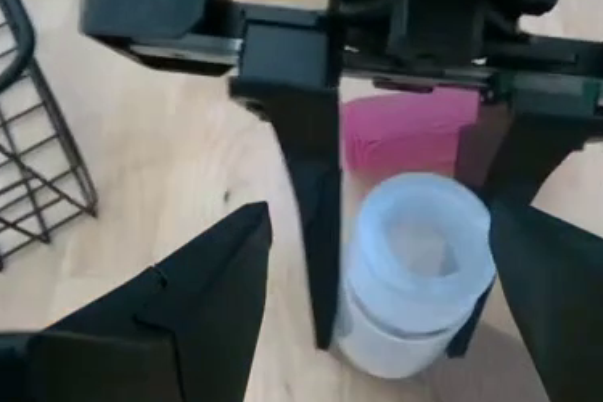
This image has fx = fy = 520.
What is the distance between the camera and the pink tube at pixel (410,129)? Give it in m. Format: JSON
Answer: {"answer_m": 0.248}
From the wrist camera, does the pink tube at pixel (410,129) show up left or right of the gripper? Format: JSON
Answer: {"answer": "right"}
